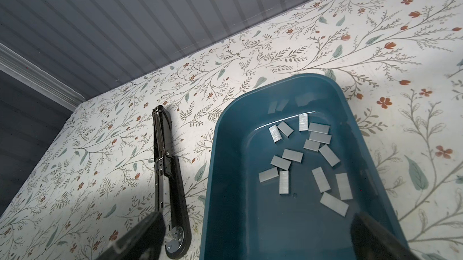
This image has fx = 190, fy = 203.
From the camera's view, does putting your hand on the left side of the staples at (294, 156) and pushing move the staples at (294, 156) toward the stapler at (166, 172)?
no

A horizontal scan of the image sees the staples at (294, 156) before the stapler at (166, 172). At which edge, left or right, does the scan finish?
left

